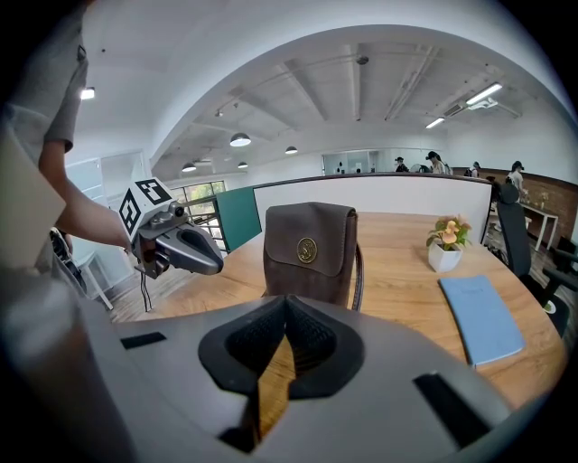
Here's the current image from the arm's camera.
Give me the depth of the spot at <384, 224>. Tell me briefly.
The depth is 0.60 meters.
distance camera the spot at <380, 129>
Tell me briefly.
Roughly 4.89 meters from the viewpoint.
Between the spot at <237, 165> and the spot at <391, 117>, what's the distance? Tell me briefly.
My estimate is 7.77 meters.
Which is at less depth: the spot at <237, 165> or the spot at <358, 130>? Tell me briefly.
The spot at <358, 130>.
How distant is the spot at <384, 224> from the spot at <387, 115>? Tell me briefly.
Close to 6.93 meters.
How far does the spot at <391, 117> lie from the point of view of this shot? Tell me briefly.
It's about 4.09 meters away.
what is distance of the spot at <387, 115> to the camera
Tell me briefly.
The camera is 4.03 meters from the spot at <387, 115>.
